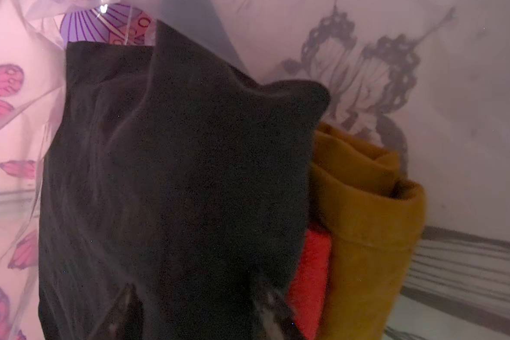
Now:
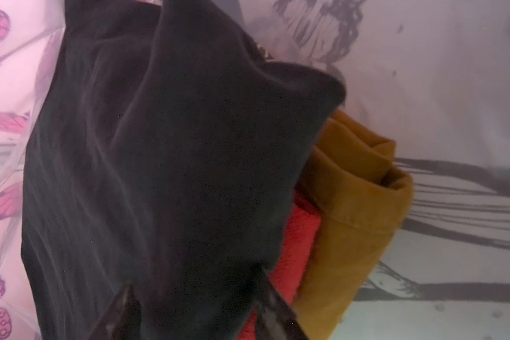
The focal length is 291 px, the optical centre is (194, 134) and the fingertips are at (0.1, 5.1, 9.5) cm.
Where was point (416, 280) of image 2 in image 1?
out of view
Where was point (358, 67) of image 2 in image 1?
[418, 116]
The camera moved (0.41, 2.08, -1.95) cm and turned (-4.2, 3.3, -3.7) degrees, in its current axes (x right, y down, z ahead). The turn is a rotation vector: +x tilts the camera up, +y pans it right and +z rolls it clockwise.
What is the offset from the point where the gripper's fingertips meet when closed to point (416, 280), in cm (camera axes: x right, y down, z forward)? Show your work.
Match in image 1: out of view, so can't triangulate
Estimated depth: about 11.6 cm
Right of the camera: about 8.9 cm
Down from the camera: about 5.4 cm
Offset = (right, down, depth) - fingertips = (8.9, 5.4, 11.6) - (0.1, 5.1, 9.5) = (8.8, 0.3, 2.1) cm
If I closed now, would that point be between the fingertips? no
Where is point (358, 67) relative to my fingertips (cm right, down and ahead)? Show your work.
Match in image 1: (418, 116)
Lens distortion: small
Corrected for the turn = (418, 116) rotated by (4.2, -3.3, 3.7) degrees = (395, 109)
Shift in y = 109 - 67 = 42 px
Pixels from centre = 109 - 134 = -25 px
Depth = (focal length * move down - pixels from centre * move ahead) / shift = (291 * 2.08 - (-25) * (-1.95)) / 42 = (605.28 - 48.75) / 42 = 556.53 / 42 = 13.3 cm
Right of the camera: about 7.5 cm
Down from the camera: about -2.8 cm
Offset = (right, down, depth) - fingertips = (7.5, -2.8, 13.3) - (0.1, 5.1, 9.5) = (7.4, -7.9, 3.8) cm
If I closed now, would that point be between the fingertips? no
